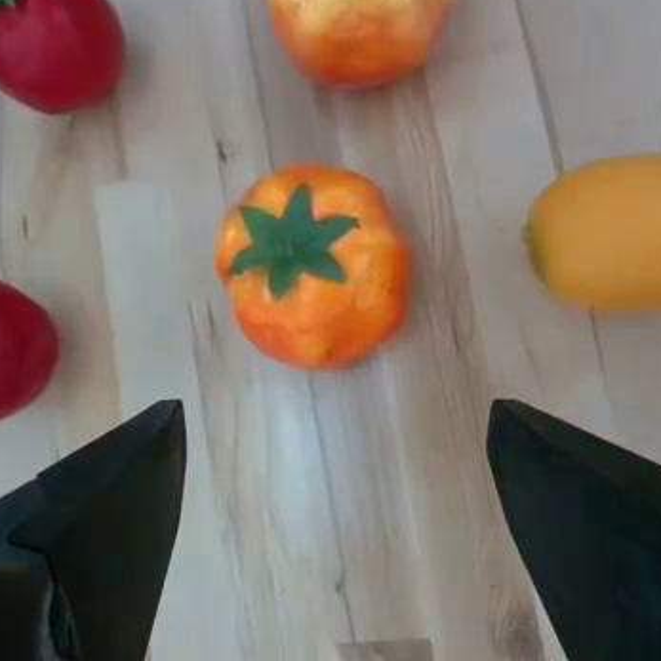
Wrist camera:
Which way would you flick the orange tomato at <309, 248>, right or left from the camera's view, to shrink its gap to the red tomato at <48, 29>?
left
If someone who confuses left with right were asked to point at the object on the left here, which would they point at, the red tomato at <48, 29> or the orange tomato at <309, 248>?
the orange tomato
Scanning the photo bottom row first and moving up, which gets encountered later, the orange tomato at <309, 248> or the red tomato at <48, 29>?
the red tomato
